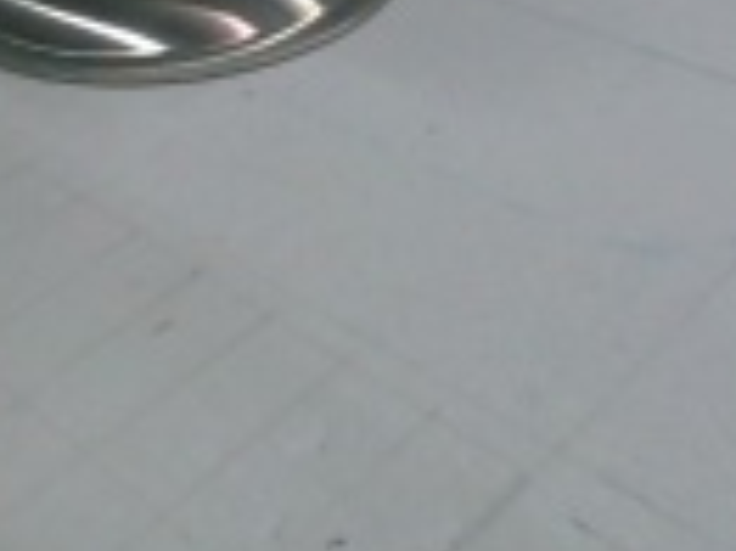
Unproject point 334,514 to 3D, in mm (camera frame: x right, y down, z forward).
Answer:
(-7, 39, 210)

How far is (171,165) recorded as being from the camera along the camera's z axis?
0.922 feet

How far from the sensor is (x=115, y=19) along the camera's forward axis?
0.317m

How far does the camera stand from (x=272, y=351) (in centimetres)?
23.8

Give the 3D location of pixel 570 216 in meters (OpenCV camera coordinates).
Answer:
(0.041, -0.013, 0.268)

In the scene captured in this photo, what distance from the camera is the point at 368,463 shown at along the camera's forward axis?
218 millimetres

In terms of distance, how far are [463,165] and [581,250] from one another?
0.036m

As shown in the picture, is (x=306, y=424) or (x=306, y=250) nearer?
(x=306, y=424)

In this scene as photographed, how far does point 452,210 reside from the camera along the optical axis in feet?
0.882

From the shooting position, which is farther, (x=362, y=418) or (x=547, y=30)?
(x=547, y=30)

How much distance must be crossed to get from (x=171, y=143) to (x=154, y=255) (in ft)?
0.133

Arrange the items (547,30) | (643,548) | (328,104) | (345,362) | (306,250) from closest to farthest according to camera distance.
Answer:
(643,548), (345,362), (306,250), (328,104), (547,30)

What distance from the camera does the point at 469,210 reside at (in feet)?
0.883

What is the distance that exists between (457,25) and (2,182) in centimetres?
12.8

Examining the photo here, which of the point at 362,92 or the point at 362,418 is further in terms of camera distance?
the point at 362,92

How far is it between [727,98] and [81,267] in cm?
15.5

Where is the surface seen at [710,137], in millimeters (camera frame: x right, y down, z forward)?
(74, -31, 289)

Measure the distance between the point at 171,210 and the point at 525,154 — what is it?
0.081m

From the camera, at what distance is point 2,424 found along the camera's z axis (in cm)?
22.1

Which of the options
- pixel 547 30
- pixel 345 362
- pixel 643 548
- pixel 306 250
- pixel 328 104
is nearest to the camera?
pixel 643 548

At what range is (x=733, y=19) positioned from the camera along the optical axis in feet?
1.076

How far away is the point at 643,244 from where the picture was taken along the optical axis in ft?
0.858
